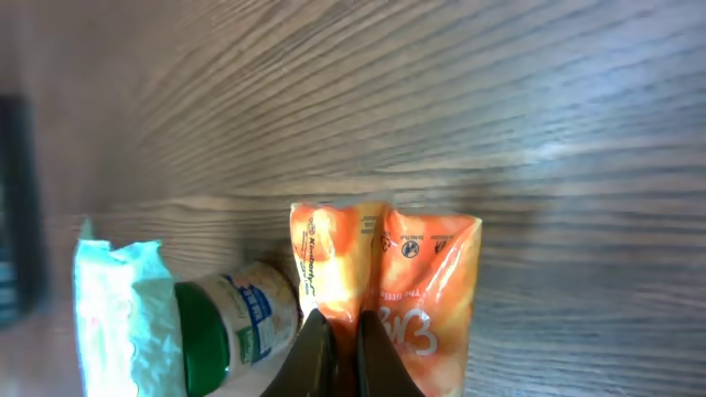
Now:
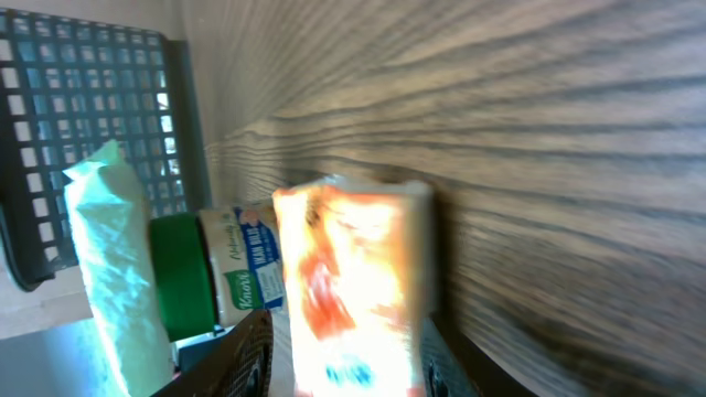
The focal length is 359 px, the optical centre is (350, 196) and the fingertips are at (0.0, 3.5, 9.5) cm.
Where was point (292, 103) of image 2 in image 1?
[260, 184]
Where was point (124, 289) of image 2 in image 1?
[159, 358]
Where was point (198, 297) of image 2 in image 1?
[216, 356]
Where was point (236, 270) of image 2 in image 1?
[244, 327]
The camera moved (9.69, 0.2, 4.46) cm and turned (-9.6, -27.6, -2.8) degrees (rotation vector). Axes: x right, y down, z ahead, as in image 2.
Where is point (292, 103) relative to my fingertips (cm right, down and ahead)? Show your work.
Match in image 1: (260, 184)
Lens distortion: small
With the camera's turn undone = (260, 184) rotated by (9.6, 27.6, 2.8) degrees = (439, 122)
Parallax in x = 439 − 292 = 147 px
Pixels from centre = 439 − 350 = 89 px
Depth = (focal length × move right − pixels from centre × move ahead) / parallax = (359 × 9.69 − 89 × 4.46) / 147 = (3478.71 − 396.94) / 147 = 3081.77 / 147 = 21.0 cm
Right of the camera = (x − centre x) × depth / focal length = (292 − 350) × 21.0 / 359 = -3.4 cm
Down from the camera = (y − centre y) × depth / focal length = (103 − 196) × 21.0 / 359 = -5.4 cm
Offset = (right, down, depth) − fingertips = (-3.4, -5.4, 21.0) − (0.0, 3.5, 9.5) = (-3.4, -8.9, 11.5) cm
Between the fingers? no
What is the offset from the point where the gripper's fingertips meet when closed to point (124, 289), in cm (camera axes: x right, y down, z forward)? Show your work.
Match in image 1: (159, 358)
Lens distortion: small
With the camera's turn undone = (159, 358) rotated by (9.6, 27.6, 2.8) degrees = (347, 271)
Parallax in x = 347 − 124 = 223 px
Pixels from centre = 347 − 350 = -3 px
Depth = (focal length × move right − pixels from centre × move ahead) / parallax = (359 × 9.69 − (-3) × 4.46) / 223 = (3478.71 − (-13.38)) / 223 = 3492.09 / 223 = 15.7 cm
Right of the camera = (x − centre x) × depth / focal length = (124 − 350) × 15.7 / 359 = -9.9 cm
Down from the camera = (y − centre y) × depth / focal length = (289 − 196) × 15.7 / 359 = 4.1 cm
Offset = (right, down, depth) − fingertips = (-9.9, 4.1, 15.7) − (0.0, 3.5, 9.5) = (-9.9, 0.6, 6.2) cm
Between the fingers? no
